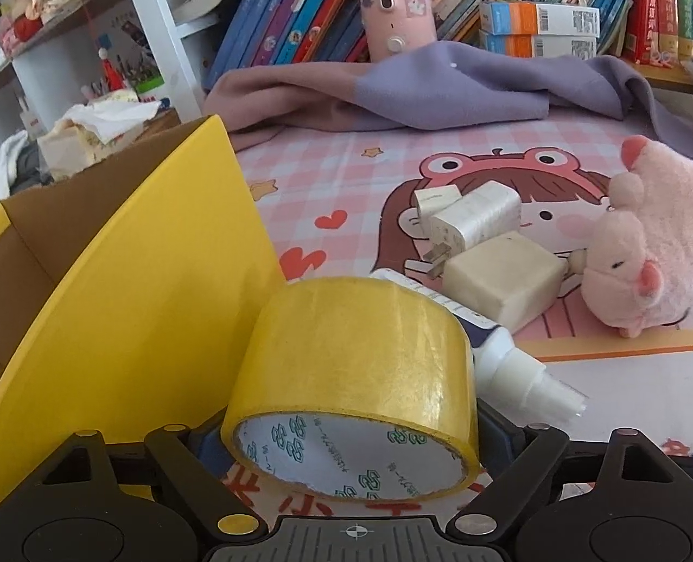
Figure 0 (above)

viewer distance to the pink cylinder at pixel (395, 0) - 369 mm
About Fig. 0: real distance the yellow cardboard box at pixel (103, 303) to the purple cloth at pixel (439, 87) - 350 mm
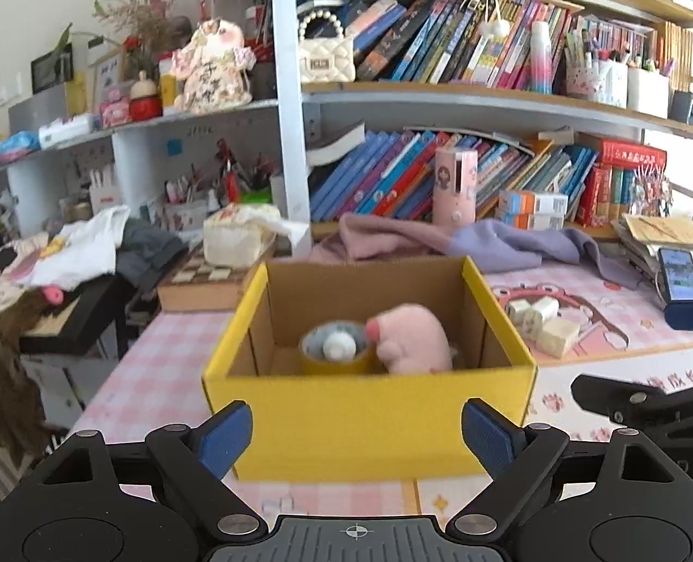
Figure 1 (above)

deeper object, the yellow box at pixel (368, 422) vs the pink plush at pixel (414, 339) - the pink plush
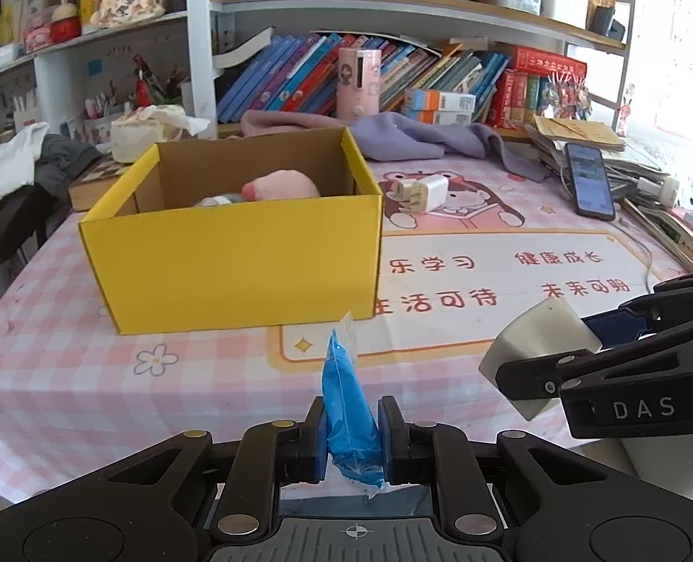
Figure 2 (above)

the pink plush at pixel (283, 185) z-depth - 418 mm
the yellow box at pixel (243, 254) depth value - 303 mm
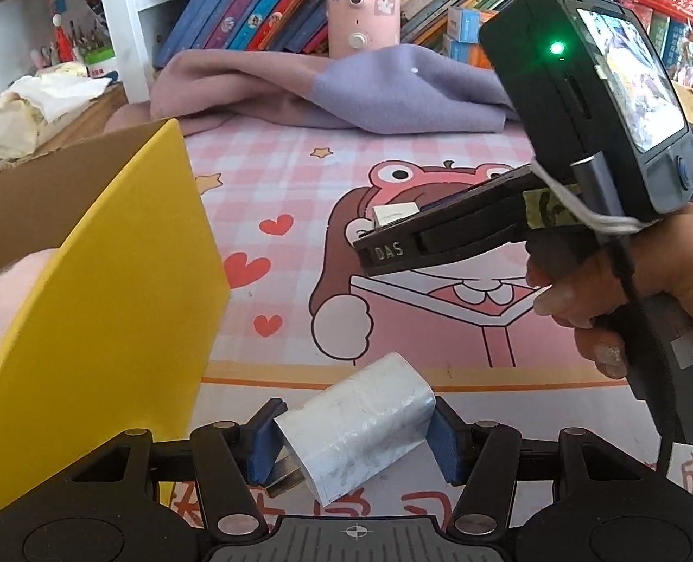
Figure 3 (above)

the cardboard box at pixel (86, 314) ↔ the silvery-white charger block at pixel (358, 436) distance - 96 mm
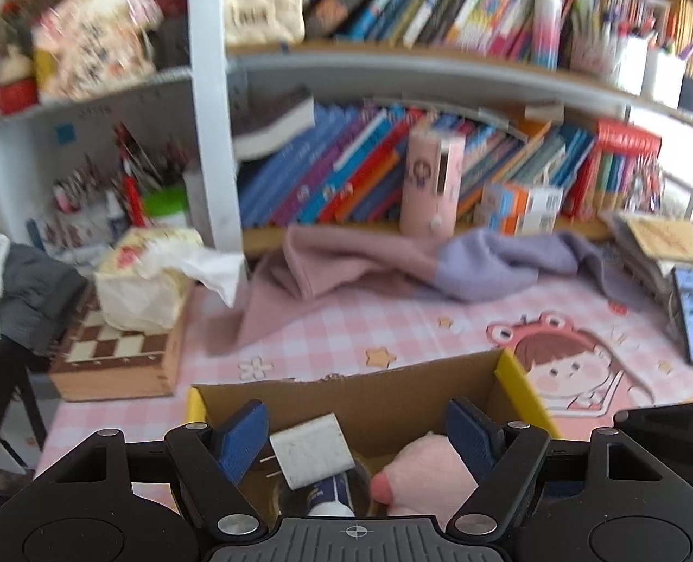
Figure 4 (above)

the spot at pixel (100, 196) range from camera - 641 mm
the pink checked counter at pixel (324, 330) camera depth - 497 mm
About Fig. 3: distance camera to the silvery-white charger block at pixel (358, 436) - 115 mm
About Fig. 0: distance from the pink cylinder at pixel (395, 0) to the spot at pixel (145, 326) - 423 mm
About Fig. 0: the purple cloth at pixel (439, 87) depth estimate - 352 mm
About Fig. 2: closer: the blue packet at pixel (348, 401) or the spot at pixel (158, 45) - the blue packet at pixel (348, 401)
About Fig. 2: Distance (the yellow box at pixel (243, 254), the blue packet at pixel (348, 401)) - 203 mm
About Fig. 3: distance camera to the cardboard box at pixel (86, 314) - 113 mm
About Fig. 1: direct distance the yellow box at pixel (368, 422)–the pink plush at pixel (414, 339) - 135 mm
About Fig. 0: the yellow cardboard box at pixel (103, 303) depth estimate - 114 mm
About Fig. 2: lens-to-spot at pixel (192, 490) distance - 72 mm
